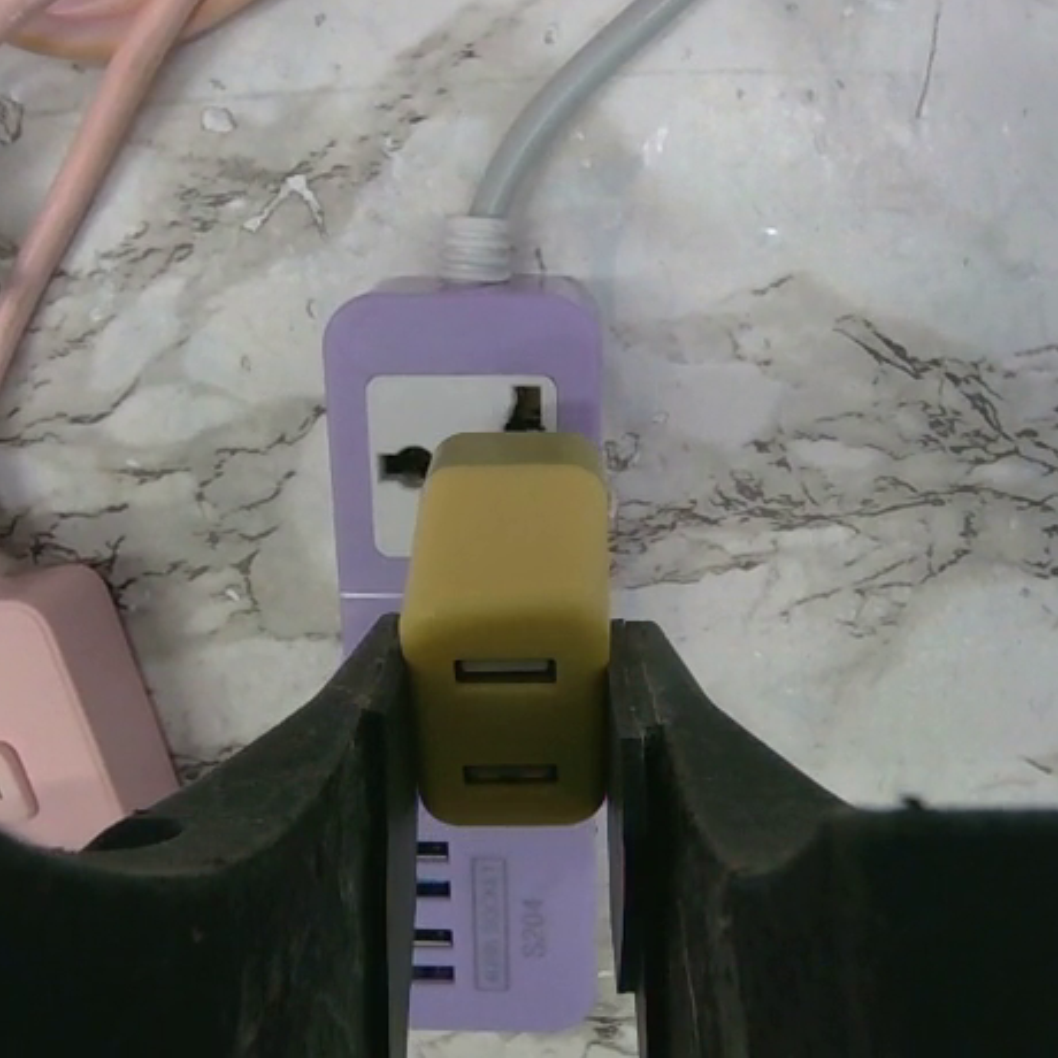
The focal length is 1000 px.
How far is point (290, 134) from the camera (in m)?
0.192
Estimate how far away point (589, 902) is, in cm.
20.6
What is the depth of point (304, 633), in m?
0.223
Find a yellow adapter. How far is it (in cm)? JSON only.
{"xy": [502, 615], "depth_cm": 12.0}
